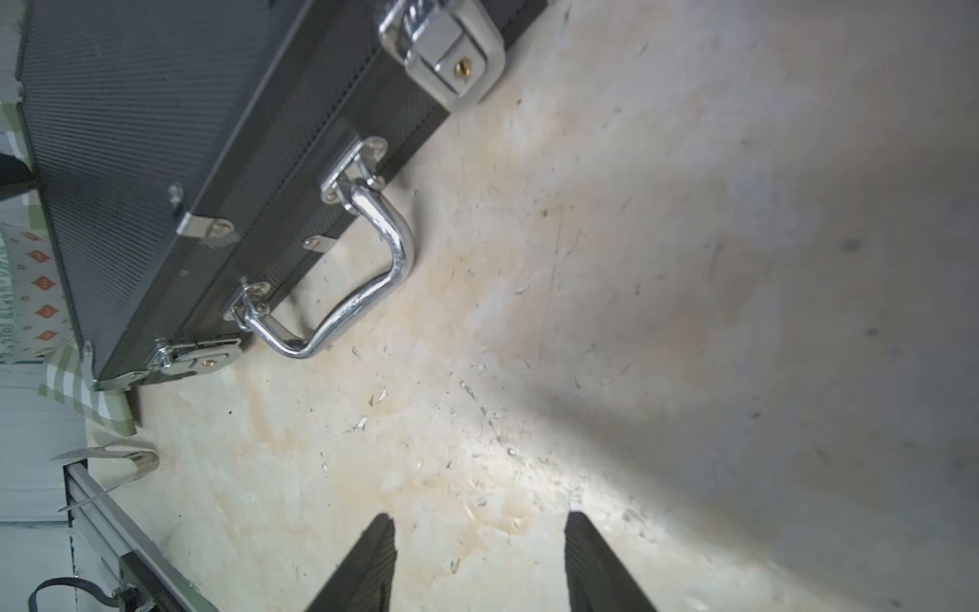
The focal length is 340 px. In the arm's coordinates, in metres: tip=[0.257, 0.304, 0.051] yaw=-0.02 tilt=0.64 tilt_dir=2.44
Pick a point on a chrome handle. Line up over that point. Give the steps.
Chrome handle: at (362, 200)
Going straight down, the gripper lands at: (539, 454)
Gap right in the image: about -0.062 m
Gap up in the image: about 0.088 m
Image right, in the arm's axes = (cos(yaw), sin(yaw)) = (cos(-0.02), sin(-0.02)) = (1.000, -0.020)
Image up, in the arm's axes = (-sin(yaw), cos(yaw)) = (0.020, 1.000)
Move = gap right * image right + gap up * image up = -0.062 * (1.000, -0.020) + 0.088 * (0.020, 1.000) = (-0.060, 0.089) m
New position = tip + move = (0.257, 0.304) + (-0.060, 0.089) = (0.197, 0.393) m
Length of the move = sqrt((-0.060)^2 + 0.089^2) = 0.107 m
Lined up before moving (within 0.02 m)? 0.107 >= 0.02, so no
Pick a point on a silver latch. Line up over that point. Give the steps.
Silver latch: at (443, 36)
Going straight down, the gripper lands at: (539, 454)
Gap right in the image: about -0.014 m
Gap up in the image: about 0.122 m
Image right, in the arm's axes = (cos(yaw), sin(yaw)) = (cos(-0.02), sin(-0.02)) = (1.000, -0.020)
Image up, in the arm's axes = (-sin(yaw), cos(yaw)) = (0.020, 1.000)
Move = gap right * image right + gap up * image up = -0.014 * (1.000, -0.020) + 0.122 * (0.020, 1.000) = (-0.012, 0.122) m
New position = tip + move = (0.257, 0.304) + (-0.012, 0.122) = (0.245, 0.426) m
Length of the move = sqrt((-0.012)^2 + 0.122^2) = 0.123 m
Lined up before moving (within 0.02 m)? 0.123 >= 0.02, so no
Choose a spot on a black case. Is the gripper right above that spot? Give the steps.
Black case: at (130, 75)
Going straight down, the gripper lands at: (539, 454)
Gap right in the image: about -0.159 m
Gap up in the image: about 0.140 m
Image right, in the arm's axes = (cos(yaw), sin(yaw)) = (cos(-0.02), sin(-0.02)) = (1.000, -0.020)
Image up, in the arm's axes = (-sin(yaw), cos(yaw)) = (0.020, 1.000)
Move = gap right * image right + gap up * image up = -0.159 * (1.000, -0.020) + 0.140 * (0.020, 1.000) = (-0.156, 0.143) m
New position = tip + move = (0.257, 0.304) + (-0.156, 0.143) = (0.101, 0.447) m
Length of the move = sqrt((-0.156)^2 + 0.143^2) = 0.212 m
Lined up (within 0.02 m)? 0.212 >= 0.02, so no
